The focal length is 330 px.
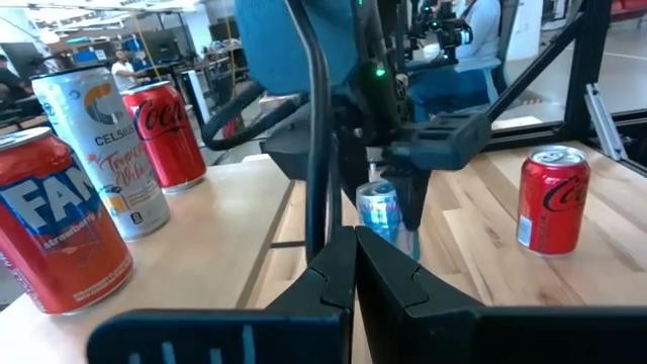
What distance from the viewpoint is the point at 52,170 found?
7.98 inches

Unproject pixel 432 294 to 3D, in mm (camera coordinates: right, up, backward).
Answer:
(20, -21, -62)

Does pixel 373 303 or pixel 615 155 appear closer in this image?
pixel 373 303

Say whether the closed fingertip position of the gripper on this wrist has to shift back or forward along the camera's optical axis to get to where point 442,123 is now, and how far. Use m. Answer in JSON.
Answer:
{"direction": "forward", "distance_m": 0.104}

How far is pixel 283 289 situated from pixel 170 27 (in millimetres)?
5356

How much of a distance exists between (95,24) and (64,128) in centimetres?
514.3

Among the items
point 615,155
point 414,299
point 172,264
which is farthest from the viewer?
point 615,155

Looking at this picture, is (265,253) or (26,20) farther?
(26,20)

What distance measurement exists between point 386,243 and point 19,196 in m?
0.223

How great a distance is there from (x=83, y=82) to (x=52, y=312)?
17.6cm

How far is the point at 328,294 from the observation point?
62 millimetres

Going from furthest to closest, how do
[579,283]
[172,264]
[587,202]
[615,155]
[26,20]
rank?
[26,20]
[615,155]
[587,202]
[579,283]
[172,264]

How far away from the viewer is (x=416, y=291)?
0.208 ft

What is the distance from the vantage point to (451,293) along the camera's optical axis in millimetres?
62

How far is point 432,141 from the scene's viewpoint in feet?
0.667

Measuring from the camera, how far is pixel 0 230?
0.195m

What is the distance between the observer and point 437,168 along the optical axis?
205 mm

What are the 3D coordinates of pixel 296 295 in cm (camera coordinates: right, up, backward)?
(-0.5, -2.1, -6.1)

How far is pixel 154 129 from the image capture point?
36.7 cm

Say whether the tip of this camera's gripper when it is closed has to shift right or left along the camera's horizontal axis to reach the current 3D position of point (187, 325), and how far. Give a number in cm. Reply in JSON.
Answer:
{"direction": "left", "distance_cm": 2.5}

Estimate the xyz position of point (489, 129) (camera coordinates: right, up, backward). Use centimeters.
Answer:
(11.3, 3.8, -22.5)

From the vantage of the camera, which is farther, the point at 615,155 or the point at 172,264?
the point at 615,155

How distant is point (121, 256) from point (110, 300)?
33mm

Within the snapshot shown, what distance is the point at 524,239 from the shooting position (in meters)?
0.407

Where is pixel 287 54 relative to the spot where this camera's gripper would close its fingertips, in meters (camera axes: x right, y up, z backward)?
(-0.029, 0.083, -0.050)

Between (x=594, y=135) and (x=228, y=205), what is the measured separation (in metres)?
0.702

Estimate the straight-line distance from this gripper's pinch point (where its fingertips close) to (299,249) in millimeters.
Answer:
404
